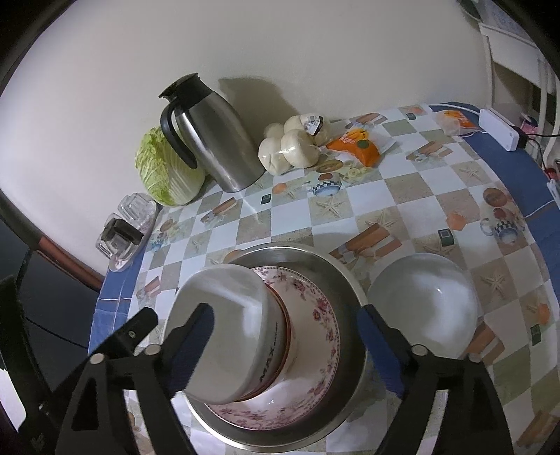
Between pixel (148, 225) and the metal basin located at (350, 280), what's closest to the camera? the metal basin located at (350, 280)
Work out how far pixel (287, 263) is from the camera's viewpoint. around 25.0 centimetres
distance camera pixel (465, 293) around 15.3 centimetres
